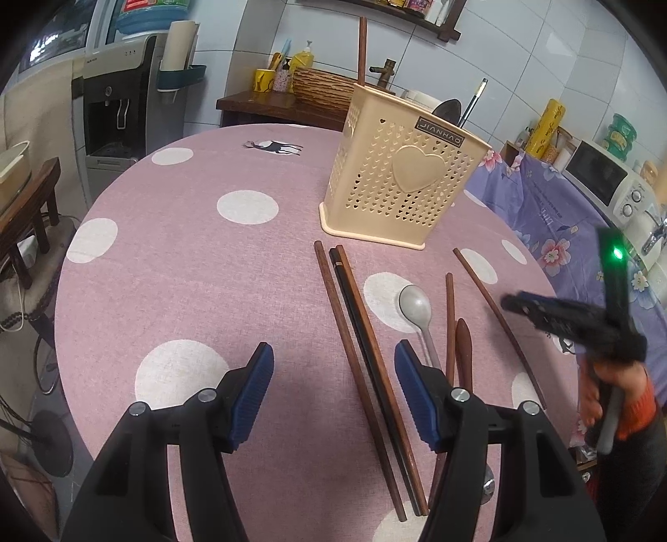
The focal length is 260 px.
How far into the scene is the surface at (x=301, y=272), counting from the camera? That's 22.7 cm.
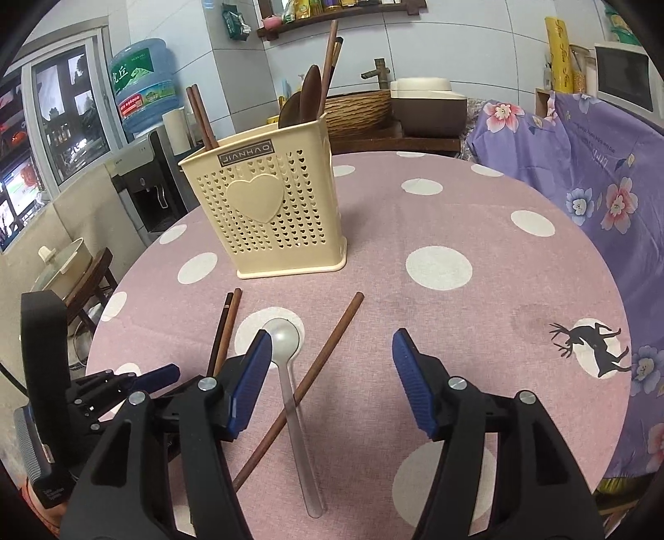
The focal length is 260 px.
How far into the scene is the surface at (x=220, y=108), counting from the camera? That's 79.1 cm.
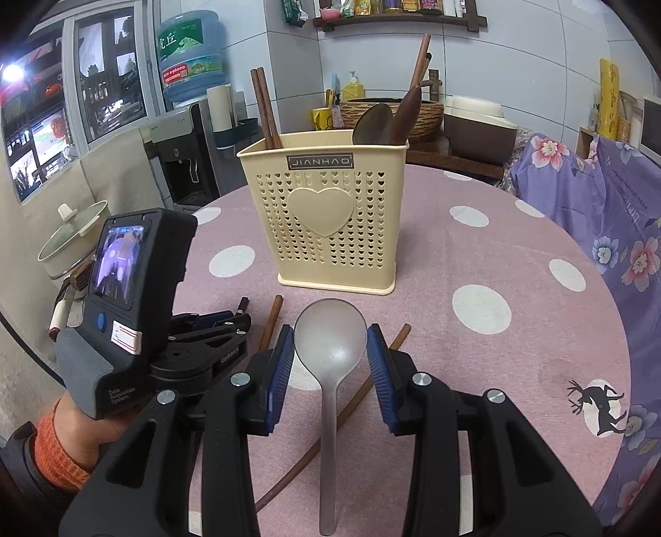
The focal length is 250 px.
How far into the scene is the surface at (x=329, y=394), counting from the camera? That's 11.0 cm.
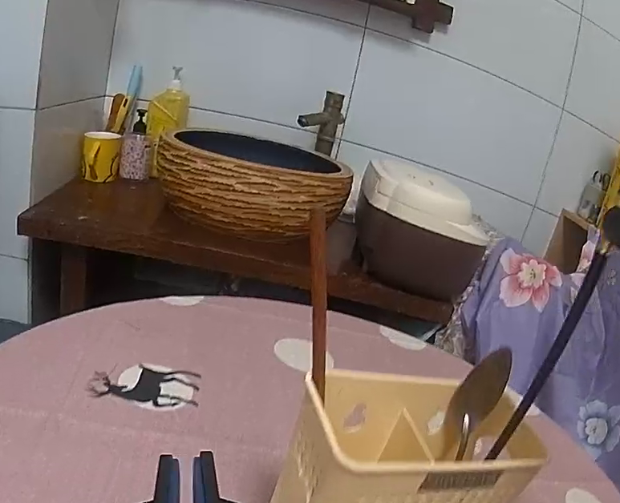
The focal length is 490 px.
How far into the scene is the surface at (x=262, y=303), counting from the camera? That's 66.3 cm.
